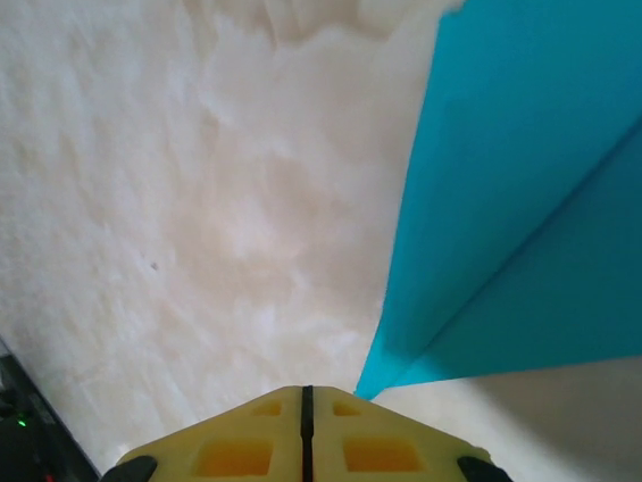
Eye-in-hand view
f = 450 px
In this picture, how far from the camera is the sheet at (x=534, y=190)? Reply in plain English. -> Measured from the camera, the sheet at (x=534, y=190) is 84 mm away.
the depth at pixel (x=274, y=382)? Reply in plain English. -> The image puts pixel (x=274, y=382) at a depth of 147 mm.
In terms of distance from the camera, does pixel (x=310, y=173) exceed pixel (x=196, y=405)? True or false? -> False.
checking depth order, pixel (x=508, y=421) or pixel (x=325, y=193) nearer the camera? Reply in plain English. -> In the depth comparison of pixel (x=508, y=421) and pixel (x=325, y=193), the closer one is pixel (x=508, y=421).
pixel (x=518, y=152) further from lens than pixel (x=6, y=480)
True or false? -> False.
how far between the sheet at (x=534, y=190) and pixel (x=6, y=480)
Reply in plain English. -> The actual distance between the sheet at (x=534, y=190) and pixel (x=6, y=480) is close to 400 mm.
